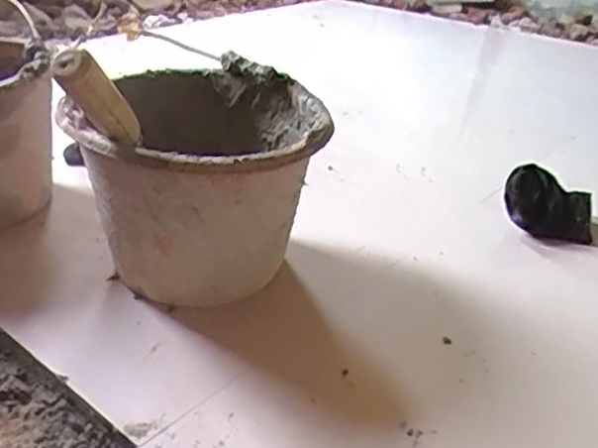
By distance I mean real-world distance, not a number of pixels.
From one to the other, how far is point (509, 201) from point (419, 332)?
0.905 ft

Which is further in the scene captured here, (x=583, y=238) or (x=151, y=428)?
(x=583, y=238)

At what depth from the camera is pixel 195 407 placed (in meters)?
0.537

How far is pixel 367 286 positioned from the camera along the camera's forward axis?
2.403ft

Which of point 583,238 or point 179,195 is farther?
point 583,238

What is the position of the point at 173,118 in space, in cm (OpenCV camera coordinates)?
(-15.9, -13.4, 79.6)

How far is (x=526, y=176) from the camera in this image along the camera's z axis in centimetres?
83.1

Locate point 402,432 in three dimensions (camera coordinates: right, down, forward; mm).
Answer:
(86, 173, 520)

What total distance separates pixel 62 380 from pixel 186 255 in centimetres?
15.6

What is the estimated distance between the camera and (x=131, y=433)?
0.514 metres

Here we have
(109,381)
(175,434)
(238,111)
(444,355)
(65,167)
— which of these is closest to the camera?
(175,434)

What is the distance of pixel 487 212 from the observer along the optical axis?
34.86 inches

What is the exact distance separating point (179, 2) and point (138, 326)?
1821 mm

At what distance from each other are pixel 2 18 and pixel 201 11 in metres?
0.650

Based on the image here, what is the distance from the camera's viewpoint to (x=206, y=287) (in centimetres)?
62.6

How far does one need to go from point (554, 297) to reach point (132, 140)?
61.9 centimetres

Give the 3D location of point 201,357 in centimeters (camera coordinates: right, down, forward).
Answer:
(-9.4, 12.8, 60.2)

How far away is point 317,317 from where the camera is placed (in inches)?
26.53

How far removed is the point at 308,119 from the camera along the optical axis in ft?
2.171

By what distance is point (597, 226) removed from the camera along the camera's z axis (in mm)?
844

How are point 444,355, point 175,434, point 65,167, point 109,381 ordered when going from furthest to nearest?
point 65,167
point 444,355
point 109,381
point 175,434

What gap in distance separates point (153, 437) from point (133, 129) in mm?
261

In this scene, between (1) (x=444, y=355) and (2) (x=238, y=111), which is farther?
(2) (x=238, y=111)
